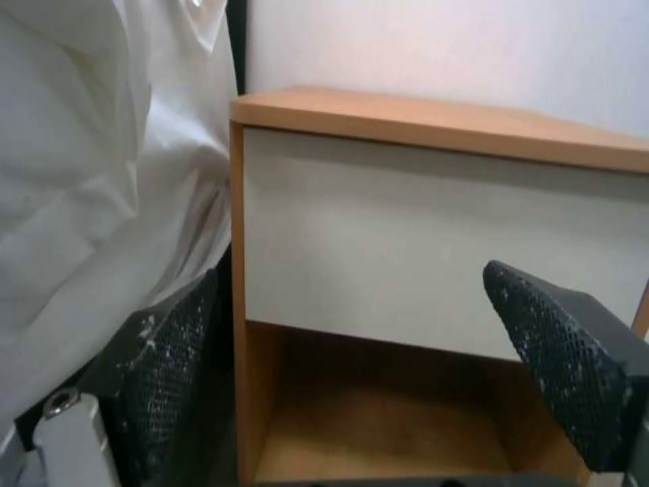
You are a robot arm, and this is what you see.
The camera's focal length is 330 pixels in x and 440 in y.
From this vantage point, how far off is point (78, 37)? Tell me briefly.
Looks like 11.6 cm.
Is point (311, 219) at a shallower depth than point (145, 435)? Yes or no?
No.
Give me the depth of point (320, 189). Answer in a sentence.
Point (320, 189) sits about 29.4 cm away.
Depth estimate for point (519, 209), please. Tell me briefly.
28.2 cm, roughly.
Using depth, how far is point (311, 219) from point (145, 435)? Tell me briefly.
Around 23.5 cm, point to point.
